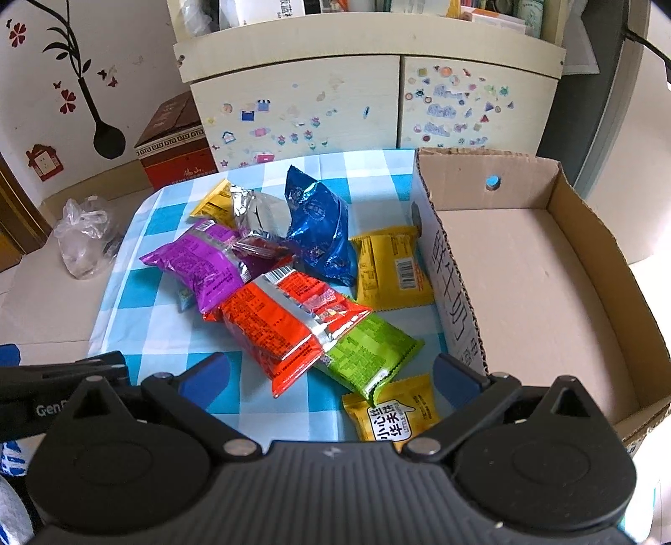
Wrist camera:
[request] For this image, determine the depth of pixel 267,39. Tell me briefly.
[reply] Roughly 26.9cm.
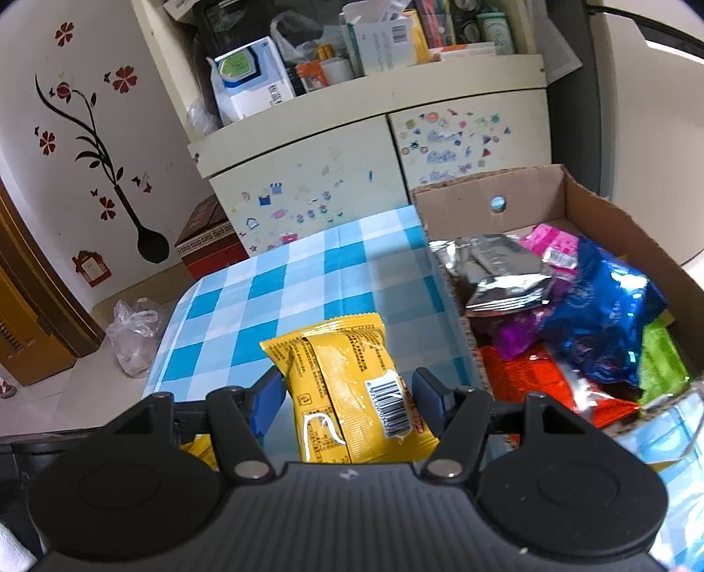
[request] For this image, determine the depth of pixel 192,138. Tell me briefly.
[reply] Roughly 38.4cm.
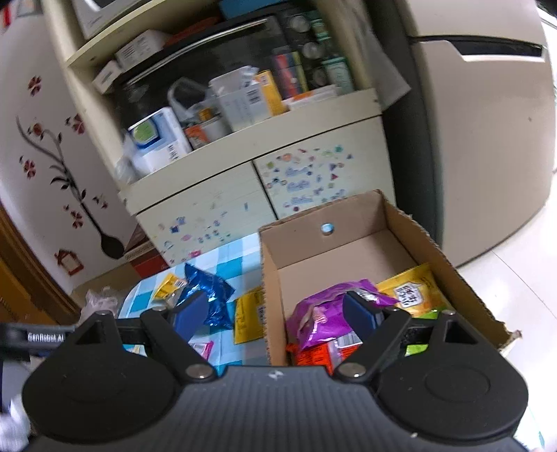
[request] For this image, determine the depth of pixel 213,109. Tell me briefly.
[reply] Roughly 44.3cm.
